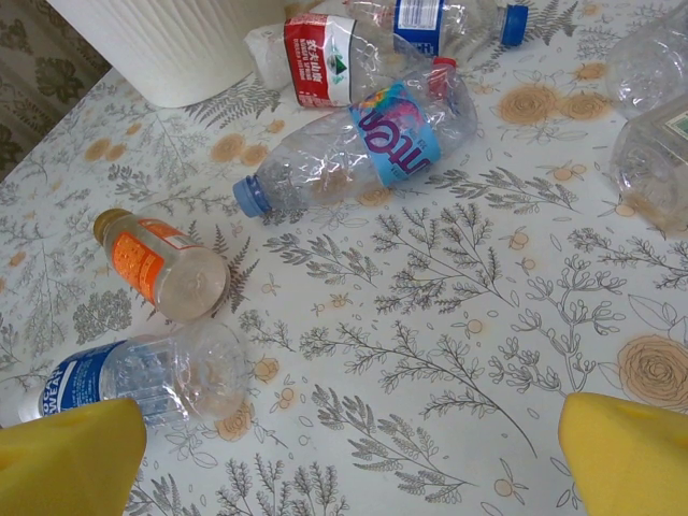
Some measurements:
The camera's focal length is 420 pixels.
Relative to the surface at 495,447, the orange bottle @ 162,263 is further back by 0.066 metres.
The camera is separated from the surface at 152,389 by 0.247 metres.
The surface at 260,247 lies at roughly 0.355 metres from the camera.
The surface at 3,209 sits 0.540 metres from the camera.
Between the surface at 92,100 and the surface at 629,429, the one that lies farther from the camera is the surface at 92,100.
The surface at 603,361 lies at roughly 0.229 metres from the camera.
